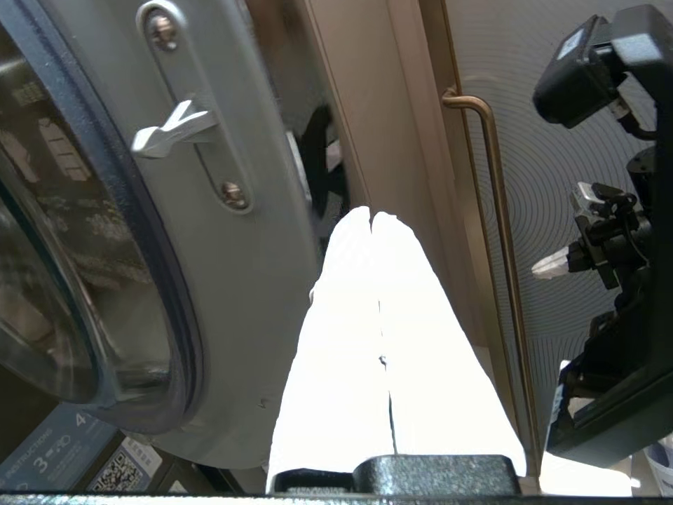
<question>Is the spot at pixel (626, 419) less than 12 inches away from where the picture was taken? Answer yes or no.</question>
<answer>no</answer>
<question>Less than 33 inches between the lens and the spot at pixel (73, 419)? Answer yes or no.</question>
<answer>yes</answer>
<question>Depth estimate for the spot at pixel (624, 405), please.</question>
<answer>16.1 inches</answer>
<question>So how far away from us is the spot at pixel (114, 476) in this picture?</question>
<answer>24.5 inches</answer>
<question>the camera and the spot at pixel (34, 426) more than 40 inches apart? Answer yes or no.</question>
<answer>no</answer>
<question>In this picture, how far from the camera is the spot at pixel (51, 423)?</question>
<answer>21.7 inches</answer>
